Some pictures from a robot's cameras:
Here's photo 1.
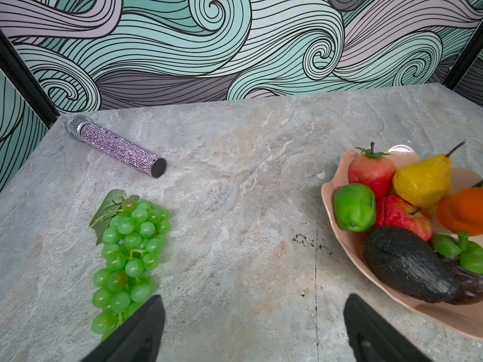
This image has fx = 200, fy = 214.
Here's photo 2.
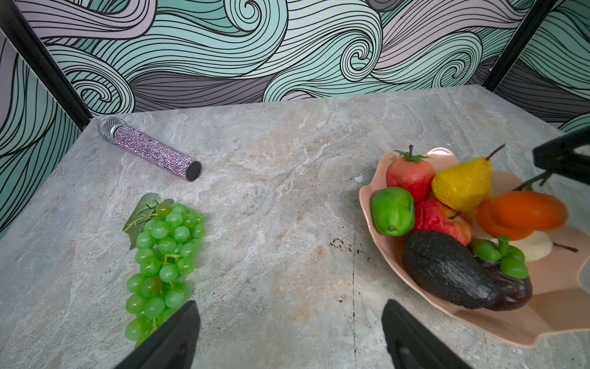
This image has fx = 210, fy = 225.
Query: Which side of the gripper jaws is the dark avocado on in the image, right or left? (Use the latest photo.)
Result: right
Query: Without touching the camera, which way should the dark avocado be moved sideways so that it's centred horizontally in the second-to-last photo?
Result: left
